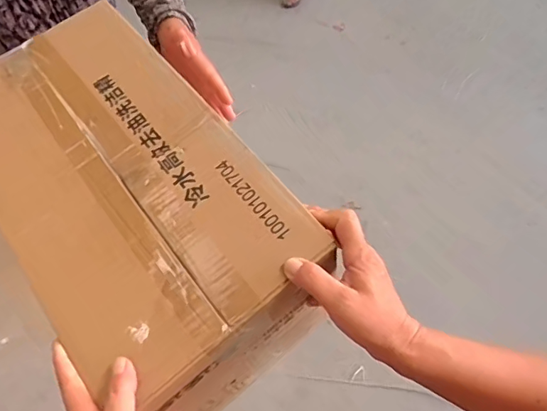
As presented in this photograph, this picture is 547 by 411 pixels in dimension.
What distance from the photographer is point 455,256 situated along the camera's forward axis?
1687mm

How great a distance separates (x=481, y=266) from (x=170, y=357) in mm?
1513

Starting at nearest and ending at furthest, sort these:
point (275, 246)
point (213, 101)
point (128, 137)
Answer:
point (275, 246)
point (128, 137)
point (213, 101)

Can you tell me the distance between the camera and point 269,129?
1.886 metres

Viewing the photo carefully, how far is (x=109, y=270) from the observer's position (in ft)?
1.421

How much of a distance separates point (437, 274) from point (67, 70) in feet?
4.978

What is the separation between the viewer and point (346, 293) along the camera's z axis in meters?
0.392

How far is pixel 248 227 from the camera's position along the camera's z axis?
439mm

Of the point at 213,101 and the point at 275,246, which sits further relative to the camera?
the point at 213,101

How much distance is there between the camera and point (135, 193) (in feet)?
1.521

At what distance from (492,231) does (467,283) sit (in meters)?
0.223

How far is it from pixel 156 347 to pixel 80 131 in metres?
0.243

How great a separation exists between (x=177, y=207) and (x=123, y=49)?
0.709ft

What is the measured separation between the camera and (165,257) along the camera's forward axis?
0.433 meters

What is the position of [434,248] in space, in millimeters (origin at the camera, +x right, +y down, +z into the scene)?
(570, 149, 1733)

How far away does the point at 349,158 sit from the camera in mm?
1764

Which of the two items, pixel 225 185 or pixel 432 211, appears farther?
pixel 432 211

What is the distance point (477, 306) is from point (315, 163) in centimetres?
75.5

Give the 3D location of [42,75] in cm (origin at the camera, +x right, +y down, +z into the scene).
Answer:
(-25.9, -14.5, 53.2)

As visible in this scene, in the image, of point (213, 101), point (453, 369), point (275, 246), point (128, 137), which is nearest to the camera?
point (453, 369)

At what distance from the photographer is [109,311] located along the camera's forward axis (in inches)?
16.53

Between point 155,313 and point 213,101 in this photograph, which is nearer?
point 155,313

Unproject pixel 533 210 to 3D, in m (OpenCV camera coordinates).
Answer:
(0.880, 0.016, 1.649)
